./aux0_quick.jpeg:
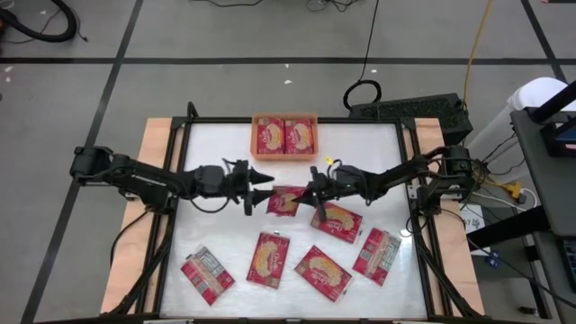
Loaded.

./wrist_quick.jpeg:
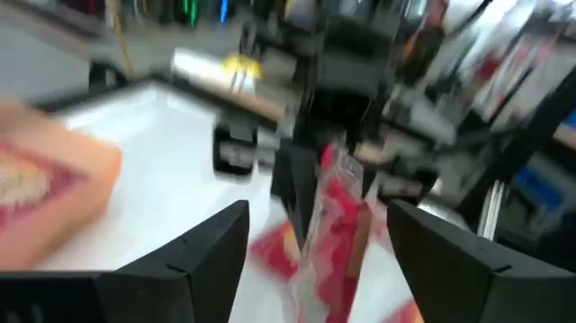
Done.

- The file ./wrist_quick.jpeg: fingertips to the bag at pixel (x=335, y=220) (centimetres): 0.7
